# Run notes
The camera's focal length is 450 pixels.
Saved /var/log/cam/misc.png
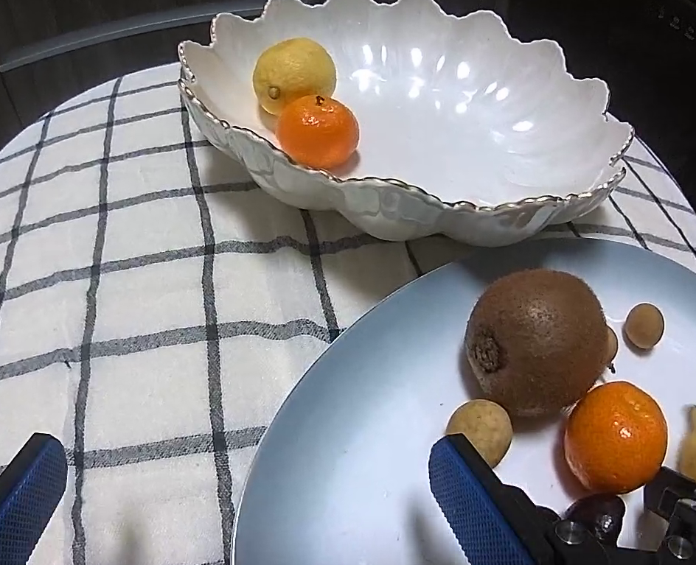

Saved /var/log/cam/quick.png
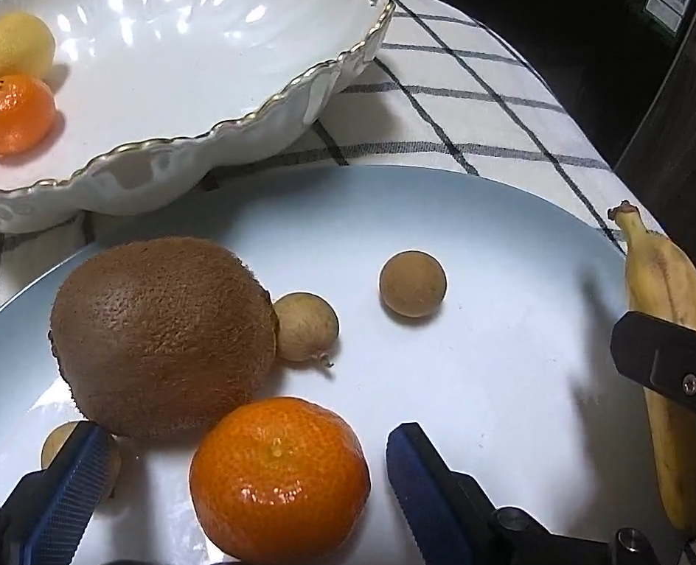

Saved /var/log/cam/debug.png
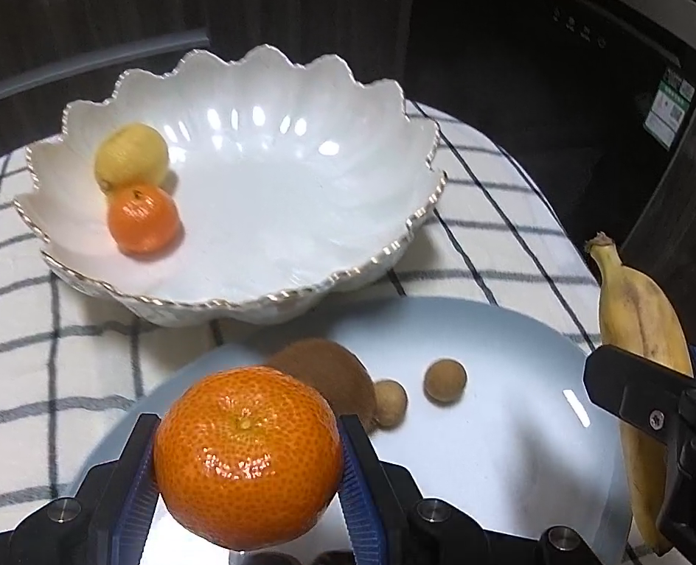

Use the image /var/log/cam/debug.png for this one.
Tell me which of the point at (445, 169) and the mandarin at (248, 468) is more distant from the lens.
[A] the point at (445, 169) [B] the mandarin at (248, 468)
[A] the point at (445, 169)
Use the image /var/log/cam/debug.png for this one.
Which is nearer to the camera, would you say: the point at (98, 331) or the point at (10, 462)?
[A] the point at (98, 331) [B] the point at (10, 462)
[B] the point at (10, 462)
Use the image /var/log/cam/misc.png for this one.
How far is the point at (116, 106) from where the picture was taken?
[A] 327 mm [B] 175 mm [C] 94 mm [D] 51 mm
[A] 327 mm
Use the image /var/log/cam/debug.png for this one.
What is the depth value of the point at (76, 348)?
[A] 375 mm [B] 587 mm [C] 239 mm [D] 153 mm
[C] 239 mm
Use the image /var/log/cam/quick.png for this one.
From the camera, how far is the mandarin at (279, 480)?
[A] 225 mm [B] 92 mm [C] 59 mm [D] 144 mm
[B] 92 mm
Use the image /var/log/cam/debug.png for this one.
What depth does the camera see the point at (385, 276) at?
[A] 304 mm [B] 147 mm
[A] 304 mm
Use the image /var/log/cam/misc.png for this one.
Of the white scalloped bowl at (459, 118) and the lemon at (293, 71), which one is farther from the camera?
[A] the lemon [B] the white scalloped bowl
[B] the white scalloped bowl
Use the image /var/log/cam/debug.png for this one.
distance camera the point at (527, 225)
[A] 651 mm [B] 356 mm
[B] 356 mm
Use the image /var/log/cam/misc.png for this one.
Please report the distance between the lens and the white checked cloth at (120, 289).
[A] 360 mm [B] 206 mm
[B] 206 mm
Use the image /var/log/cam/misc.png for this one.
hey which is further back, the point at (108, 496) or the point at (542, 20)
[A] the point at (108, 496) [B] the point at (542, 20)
[B] the point at (542, 20)
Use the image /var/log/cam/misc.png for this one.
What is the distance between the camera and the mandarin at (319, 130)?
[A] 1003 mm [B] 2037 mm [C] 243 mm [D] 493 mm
[C] 243 mm
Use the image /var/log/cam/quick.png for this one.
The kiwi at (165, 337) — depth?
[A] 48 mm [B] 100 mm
[B] 100 mm
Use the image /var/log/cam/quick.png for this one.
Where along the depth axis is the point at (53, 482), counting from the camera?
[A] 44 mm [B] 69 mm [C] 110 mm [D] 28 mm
[B] 69 mm
